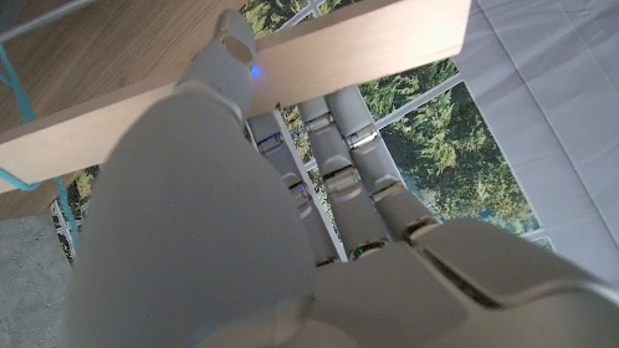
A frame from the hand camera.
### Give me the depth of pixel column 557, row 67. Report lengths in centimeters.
about 35.6 cm

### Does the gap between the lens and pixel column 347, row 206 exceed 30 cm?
no

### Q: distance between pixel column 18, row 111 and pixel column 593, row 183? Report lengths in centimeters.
about 78.7 cm

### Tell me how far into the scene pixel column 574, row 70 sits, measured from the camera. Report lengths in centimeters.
about 35.1 cm

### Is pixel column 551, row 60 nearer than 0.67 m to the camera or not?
yes

